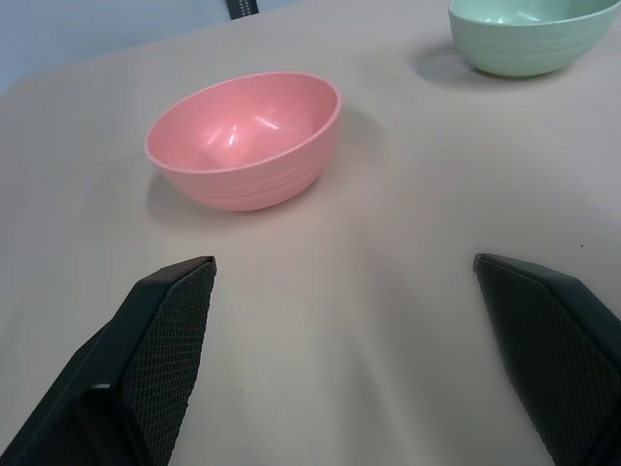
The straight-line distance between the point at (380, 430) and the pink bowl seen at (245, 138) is 9.6 in.
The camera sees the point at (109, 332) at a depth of 2.5 in.
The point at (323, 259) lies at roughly 8.7 in from the camera.
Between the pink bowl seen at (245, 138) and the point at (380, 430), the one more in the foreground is the point at (380, 430).
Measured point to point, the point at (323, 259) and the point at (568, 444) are 6.3 in apart.
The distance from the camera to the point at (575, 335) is 2.5 in.
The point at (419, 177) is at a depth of 10.2 in.
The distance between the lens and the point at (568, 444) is 2.6 in.
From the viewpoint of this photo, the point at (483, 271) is 3.9 in away.
